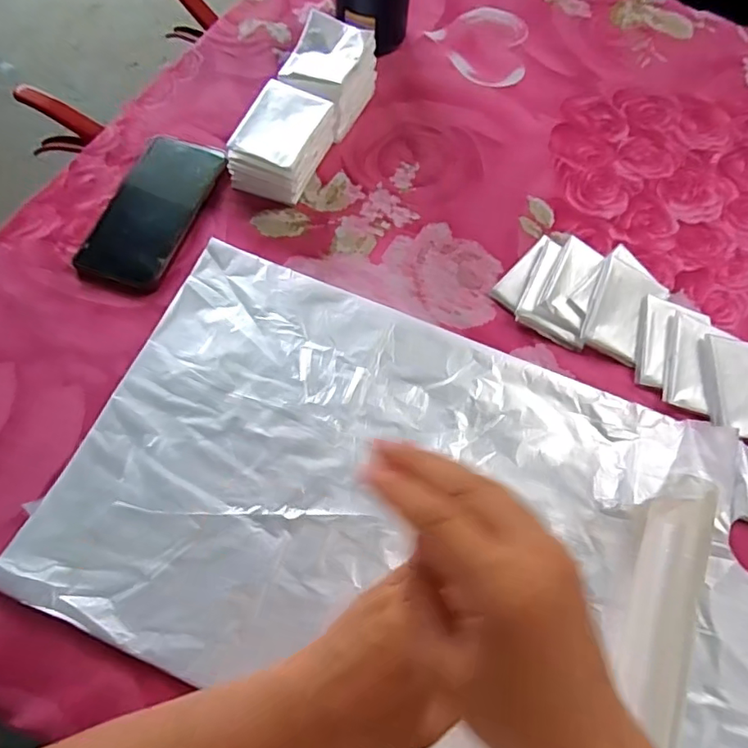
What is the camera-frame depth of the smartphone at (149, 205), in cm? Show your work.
Edges: (190, 143), (107, 284)
Physical span across the line of sight: about 14.5 cm
Span in the image = sqrt((190 - 107)^2 + (284 - 143)^2) = 164 px
Focal length: about 530 px
Depth = focal length * physical span / span in the image = 530 * 14.5 / 164 = 46.9 cm
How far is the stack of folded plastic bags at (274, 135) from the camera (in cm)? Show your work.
Edges: (311, 93), (251, 194)
Physical span across the line of sight: about 10.6 cm
Span in the image = sqrt((311 - 251)^2 + (194 - 93)^2) = 117 px
Depth = focal length * physical span / span in the image = 530 * 10.6 / 117 = 48.0 cm
